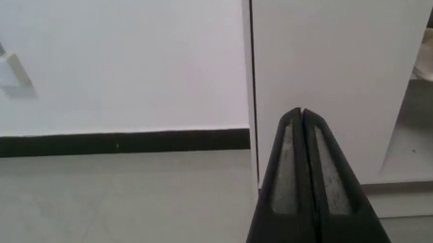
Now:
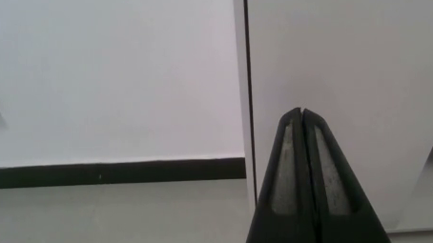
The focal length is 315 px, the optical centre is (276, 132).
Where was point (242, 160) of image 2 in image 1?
[247, 131]
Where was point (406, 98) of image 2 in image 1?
[378, 53]
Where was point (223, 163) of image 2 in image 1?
[229, 134]
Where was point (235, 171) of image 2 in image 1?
[239, 142]
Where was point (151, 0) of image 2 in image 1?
out of view
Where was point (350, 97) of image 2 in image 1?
[333, 51]
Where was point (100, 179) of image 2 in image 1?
[117, 148]
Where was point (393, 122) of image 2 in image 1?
[368, 74]
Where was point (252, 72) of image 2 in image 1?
[255, 28]
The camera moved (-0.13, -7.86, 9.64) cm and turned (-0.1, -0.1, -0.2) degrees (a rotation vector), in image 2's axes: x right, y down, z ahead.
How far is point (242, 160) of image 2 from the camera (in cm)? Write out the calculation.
Match in image 1: (247, 131)
Lens distortion: small
Without the rotation = (247, 131) rotated by (0.1, 0.1, 0.2) degrees = (248, 130)
Parallax in y = 130 − 160 = -30 px
Pixels from centre = 130 − 132 = -2 px
Depth = (focal length × move down − pixels from centre × move ahead) / parallax = (315 × (-7.86) − (-2) × 9.64) / (-30) = (-2475.9 − (-19.28)) / (-30) = -2456.62 / (-30) = 81.9 cm
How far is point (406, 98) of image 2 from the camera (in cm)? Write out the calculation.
Match in image 1: (378, 53)
Lens distortion: small
Without the rotation = (378, 53) rotated by (0.1, 0.1, 0.2) degrees = (379, 53)
Parallax in y = 53 − 98 = -45 px
Pixels from centre = 53 − 132 = -79 px
Depth = (focal length × move down − pixels from centre × move ahead) / parallax = (315 × (-7.86) − (-79) × 9.64) / (-45) = (-2475.9 − (-761.56)) / (-45) = -1714.34 / (-45) = 38.1 cm
